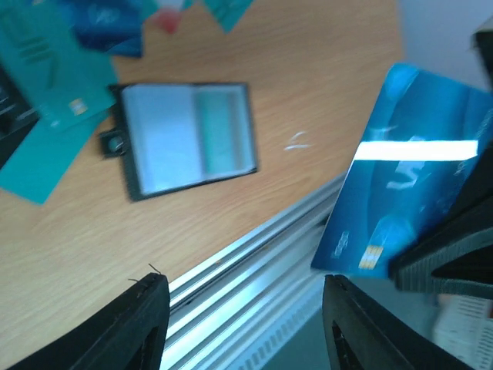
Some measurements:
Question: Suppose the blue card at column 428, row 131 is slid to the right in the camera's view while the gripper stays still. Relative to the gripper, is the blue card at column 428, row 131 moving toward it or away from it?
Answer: away from it

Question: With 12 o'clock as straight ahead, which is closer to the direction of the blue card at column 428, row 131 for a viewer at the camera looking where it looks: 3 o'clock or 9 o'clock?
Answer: 3 o'clock

